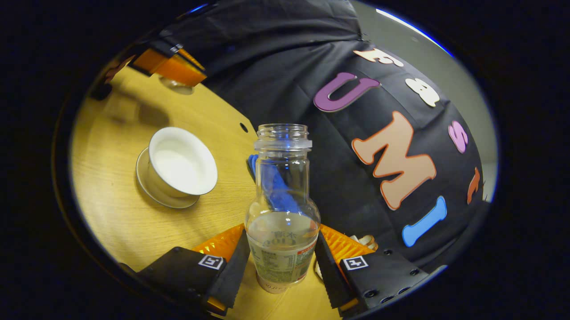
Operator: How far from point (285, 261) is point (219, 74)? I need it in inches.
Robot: 30.6 inches
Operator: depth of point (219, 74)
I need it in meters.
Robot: 0.501 meters
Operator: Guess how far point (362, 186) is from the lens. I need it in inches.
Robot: 16.8 inches
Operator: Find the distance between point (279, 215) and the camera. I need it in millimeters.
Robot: 90 millimeters
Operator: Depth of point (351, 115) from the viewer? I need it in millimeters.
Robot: 480 millimeters
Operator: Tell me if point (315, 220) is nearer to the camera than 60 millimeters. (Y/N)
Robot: N
